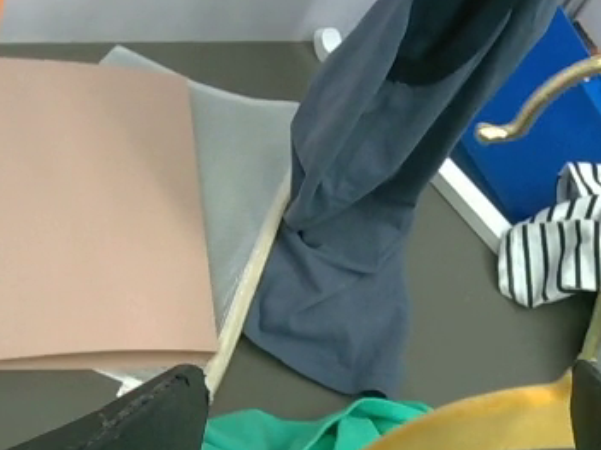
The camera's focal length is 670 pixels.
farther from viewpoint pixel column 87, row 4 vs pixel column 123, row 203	pixel column 87, row 4
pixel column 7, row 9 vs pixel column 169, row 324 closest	pixel column 169, row 324
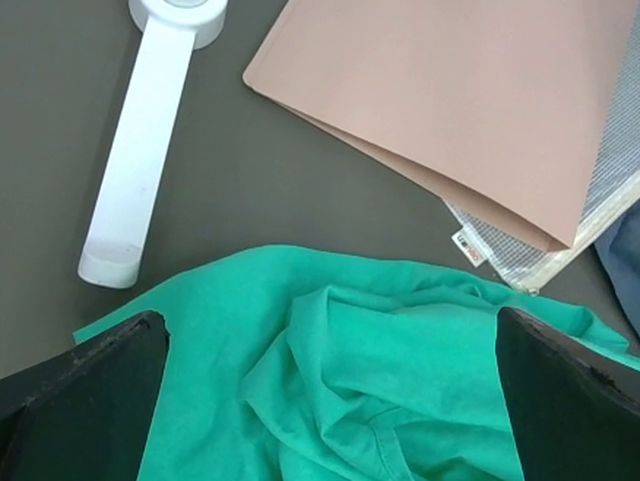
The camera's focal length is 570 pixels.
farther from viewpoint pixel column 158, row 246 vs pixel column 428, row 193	pixel column 428, row 193
